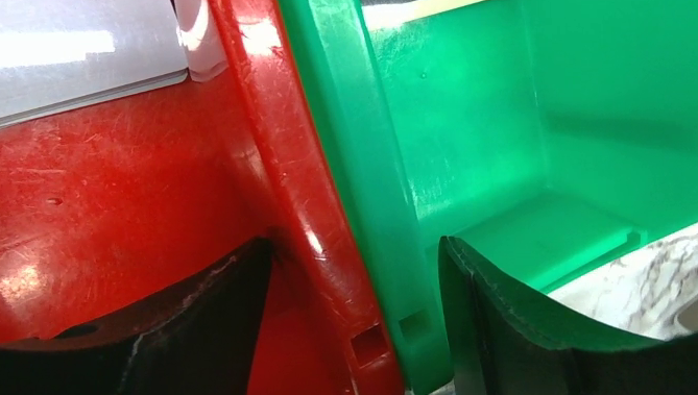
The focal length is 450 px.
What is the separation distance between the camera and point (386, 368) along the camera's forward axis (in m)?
0.11

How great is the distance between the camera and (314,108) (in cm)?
9.4

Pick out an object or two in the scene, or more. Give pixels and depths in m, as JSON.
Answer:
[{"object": "red bin", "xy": [88, 205], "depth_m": 0.133}, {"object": "silver card", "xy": [55, 28], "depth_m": 0.108}, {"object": "green bin", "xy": [598, 112], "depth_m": 0.155}]

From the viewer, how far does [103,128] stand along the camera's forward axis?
0.420 feet

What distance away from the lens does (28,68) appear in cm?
10.9

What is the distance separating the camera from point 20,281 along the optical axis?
13.1 centimetres

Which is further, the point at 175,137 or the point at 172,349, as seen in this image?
the point at 175,137

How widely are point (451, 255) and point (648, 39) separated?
0.09 metres

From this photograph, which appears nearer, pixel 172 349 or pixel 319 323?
pixel 172 349

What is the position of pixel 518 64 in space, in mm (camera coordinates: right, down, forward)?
(67, -53, 174)

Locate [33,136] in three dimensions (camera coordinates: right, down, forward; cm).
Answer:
(-8.3, -1.6, 12.3)

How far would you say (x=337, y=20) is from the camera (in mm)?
88

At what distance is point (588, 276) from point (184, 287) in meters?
0.20

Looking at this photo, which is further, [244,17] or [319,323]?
[319,323]

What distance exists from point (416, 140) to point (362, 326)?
0.268 ft

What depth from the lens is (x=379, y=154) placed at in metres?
0.10

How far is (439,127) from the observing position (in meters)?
0.17

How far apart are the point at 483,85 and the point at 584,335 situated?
0.12 m
